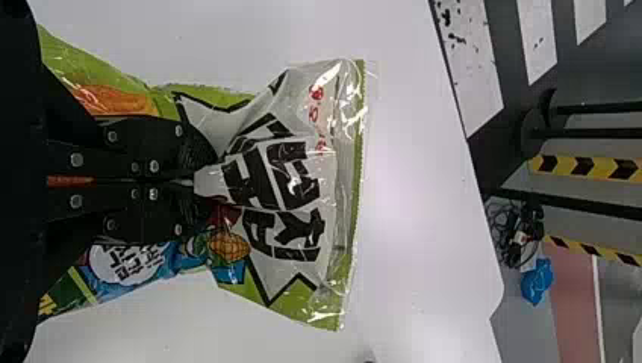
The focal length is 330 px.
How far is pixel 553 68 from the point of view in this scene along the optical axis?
2.252 m

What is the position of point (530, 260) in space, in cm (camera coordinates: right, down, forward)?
(153.2, 59.4, 238.1)

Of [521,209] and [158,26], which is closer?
[158,26]

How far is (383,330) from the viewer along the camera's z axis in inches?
19.68

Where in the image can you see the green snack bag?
(276, 182)

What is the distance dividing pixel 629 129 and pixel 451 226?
6.029 ft

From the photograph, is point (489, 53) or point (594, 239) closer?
point (489, 53)

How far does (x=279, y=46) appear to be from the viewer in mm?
352

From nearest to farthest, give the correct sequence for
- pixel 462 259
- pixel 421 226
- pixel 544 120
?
pixel 421 226 → pixel 462 259 → pixel 544 120

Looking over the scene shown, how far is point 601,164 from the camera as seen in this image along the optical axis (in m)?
1.886

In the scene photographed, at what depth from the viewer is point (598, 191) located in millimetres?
1948

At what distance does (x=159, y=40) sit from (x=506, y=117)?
84.84 inches

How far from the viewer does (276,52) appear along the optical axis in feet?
1.152

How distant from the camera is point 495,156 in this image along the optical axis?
1.997 m

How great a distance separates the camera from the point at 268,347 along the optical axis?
39.2 cm

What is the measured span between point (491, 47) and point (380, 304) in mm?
1840

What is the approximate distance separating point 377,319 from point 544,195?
4.302ft

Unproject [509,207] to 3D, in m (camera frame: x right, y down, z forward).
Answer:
(1.231, 0.184, 2.134)
